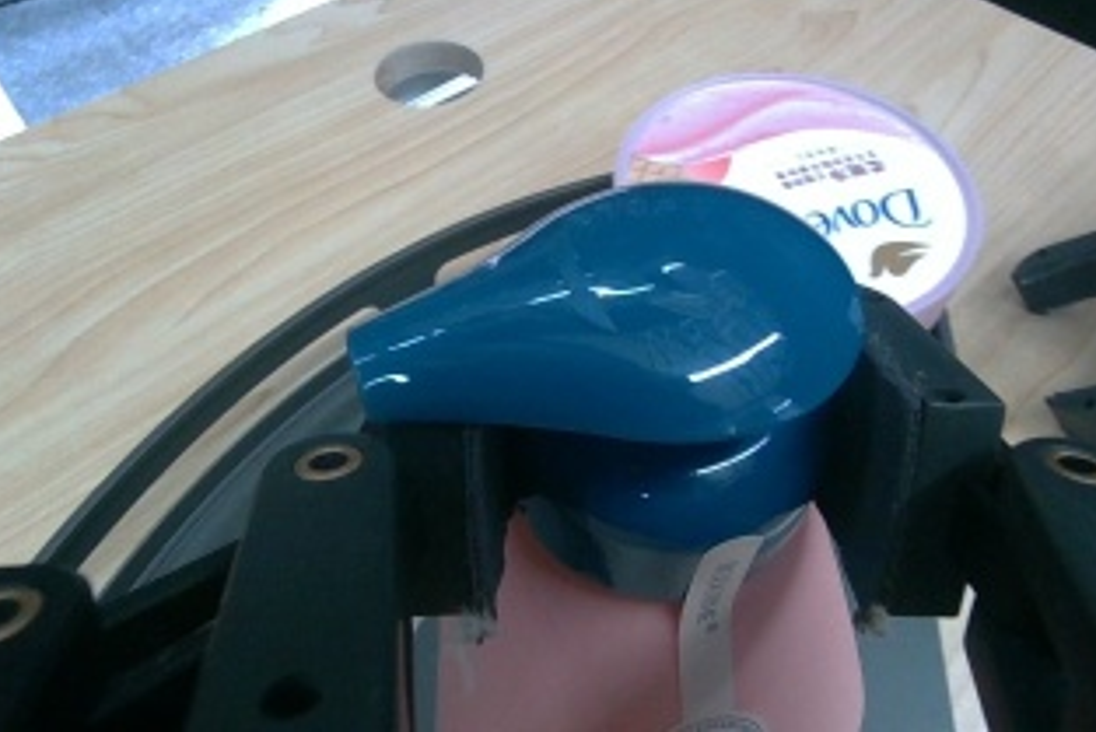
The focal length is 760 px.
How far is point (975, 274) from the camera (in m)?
0.280
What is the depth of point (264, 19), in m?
1.424
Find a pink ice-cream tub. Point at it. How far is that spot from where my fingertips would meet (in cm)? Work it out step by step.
Where the fingertips would meet: at (653, 362), depth ≈ 11.4 cm
Pink ice-cream tub: at (786, 138), depth ≈ 21.3 cm
Forward = object depth − fingertip depth = 21.3 − 11.4 = 9.9 cm
Right of the fingertips ≈ 4.6 cm
Down from the fingertips ≈ -5.6 cm
Distance = √(forward² + right² + down²) = √(9.9² + 4.6² + (-5.6)²) = 12.3 cm
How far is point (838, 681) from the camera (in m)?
0.096
